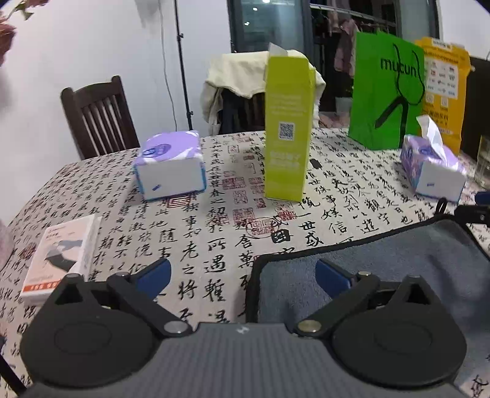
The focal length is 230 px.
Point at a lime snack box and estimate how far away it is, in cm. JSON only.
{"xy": [290, 80], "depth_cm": 21.3}
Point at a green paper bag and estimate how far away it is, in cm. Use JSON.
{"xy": [388, 91], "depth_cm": 37.3}
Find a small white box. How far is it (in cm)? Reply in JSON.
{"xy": [169, 166], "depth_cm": 29.9}
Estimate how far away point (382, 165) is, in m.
0.38
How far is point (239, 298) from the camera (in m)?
0.19
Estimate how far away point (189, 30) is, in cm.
123.4
